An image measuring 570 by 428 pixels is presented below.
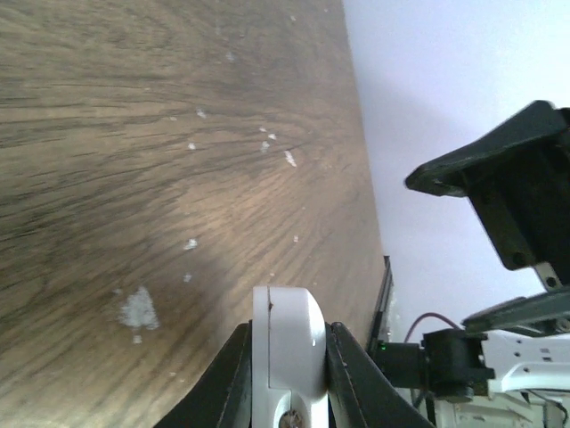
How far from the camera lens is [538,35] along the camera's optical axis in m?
0.585

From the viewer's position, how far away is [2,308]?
0.320 feet

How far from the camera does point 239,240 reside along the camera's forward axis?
0.718 ft

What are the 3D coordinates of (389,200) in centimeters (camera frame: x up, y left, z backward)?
(3.6, -21.6, -74.5)

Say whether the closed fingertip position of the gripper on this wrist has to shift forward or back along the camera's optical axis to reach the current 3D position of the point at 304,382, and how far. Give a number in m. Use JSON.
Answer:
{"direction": "back", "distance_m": 0.033}

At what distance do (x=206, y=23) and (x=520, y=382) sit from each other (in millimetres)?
507

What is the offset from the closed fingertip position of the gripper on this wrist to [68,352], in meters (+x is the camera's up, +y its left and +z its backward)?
(-0.010, 0.073, -0.018)

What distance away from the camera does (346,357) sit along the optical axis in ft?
0.234

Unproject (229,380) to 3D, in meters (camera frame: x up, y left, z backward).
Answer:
(-0.029, 0.011, -0.062)

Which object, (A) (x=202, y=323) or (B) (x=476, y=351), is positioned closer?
(A) (x=202, y=323)

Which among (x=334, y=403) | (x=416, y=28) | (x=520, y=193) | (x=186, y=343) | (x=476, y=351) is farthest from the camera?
(x=416, y=28)

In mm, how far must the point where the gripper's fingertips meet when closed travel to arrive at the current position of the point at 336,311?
307

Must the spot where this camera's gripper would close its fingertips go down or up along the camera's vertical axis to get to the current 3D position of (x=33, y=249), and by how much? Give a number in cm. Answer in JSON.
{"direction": "up", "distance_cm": 2.5}

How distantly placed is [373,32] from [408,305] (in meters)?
0.586

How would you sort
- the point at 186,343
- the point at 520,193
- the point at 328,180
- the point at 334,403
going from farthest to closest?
the point at 328,180
the point at 520,193
the point at 186,343
the point at 334,403

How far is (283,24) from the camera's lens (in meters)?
0.339

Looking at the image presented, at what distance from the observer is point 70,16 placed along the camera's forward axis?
12.8cm

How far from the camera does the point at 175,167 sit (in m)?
0.171

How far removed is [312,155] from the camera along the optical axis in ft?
1.224

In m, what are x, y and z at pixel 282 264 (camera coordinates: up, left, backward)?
(-0.037, 0.005, -0.274)

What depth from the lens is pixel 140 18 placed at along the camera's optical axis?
0.161m

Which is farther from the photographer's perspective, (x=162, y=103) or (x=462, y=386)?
(x=462, y=386)

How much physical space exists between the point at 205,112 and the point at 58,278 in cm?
12.2

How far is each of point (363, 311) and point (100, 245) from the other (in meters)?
0.447

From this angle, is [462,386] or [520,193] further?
[462,386]

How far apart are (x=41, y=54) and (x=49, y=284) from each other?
0.077 meters

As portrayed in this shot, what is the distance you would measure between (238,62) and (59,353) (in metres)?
0.206
